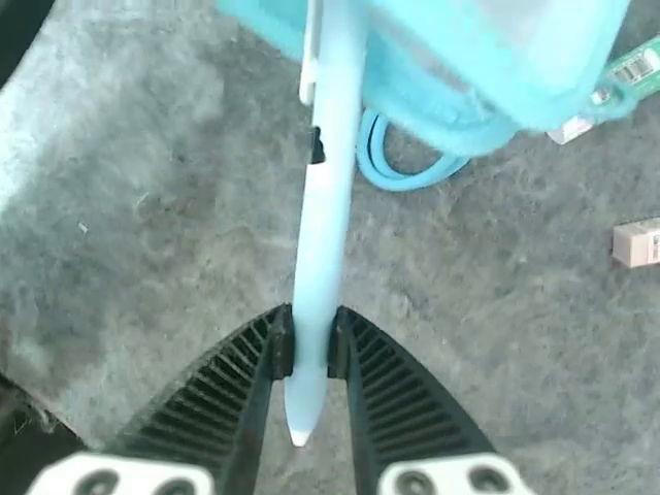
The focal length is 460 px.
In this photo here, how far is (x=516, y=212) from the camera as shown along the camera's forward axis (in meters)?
0.219

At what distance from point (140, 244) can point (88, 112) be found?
0.204 ft

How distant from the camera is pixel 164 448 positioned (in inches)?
3.22

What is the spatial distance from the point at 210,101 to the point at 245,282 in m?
0.085

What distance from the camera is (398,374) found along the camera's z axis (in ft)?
0.348

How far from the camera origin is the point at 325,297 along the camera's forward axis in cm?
13.1

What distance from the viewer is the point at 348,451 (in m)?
0.266

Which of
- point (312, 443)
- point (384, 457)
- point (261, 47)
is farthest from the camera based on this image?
point (312, 443)

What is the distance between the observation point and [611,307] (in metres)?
0.238

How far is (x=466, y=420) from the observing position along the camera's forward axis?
0.299 feet

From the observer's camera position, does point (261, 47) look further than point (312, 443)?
No

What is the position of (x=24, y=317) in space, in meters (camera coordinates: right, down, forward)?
(-0.159, 0.035, 0.236)

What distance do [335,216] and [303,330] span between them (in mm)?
34

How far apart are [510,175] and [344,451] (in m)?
0.175

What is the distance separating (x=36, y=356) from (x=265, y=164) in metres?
0.160

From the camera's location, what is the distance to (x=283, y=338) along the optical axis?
12.0 centimetres

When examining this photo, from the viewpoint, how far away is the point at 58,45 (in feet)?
0.634

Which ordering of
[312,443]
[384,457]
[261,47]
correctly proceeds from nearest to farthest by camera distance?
[384,457], [261,47], [312,443]

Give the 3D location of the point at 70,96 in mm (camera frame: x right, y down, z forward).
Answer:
(-115, -65, 200)

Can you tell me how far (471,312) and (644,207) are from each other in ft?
0.306

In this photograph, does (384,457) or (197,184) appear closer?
(384,457)

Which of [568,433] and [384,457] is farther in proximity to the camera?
[568,433]

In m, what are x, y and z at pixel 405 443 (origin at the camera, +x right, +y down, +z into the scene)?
(0.012, 0.036, 0.086)
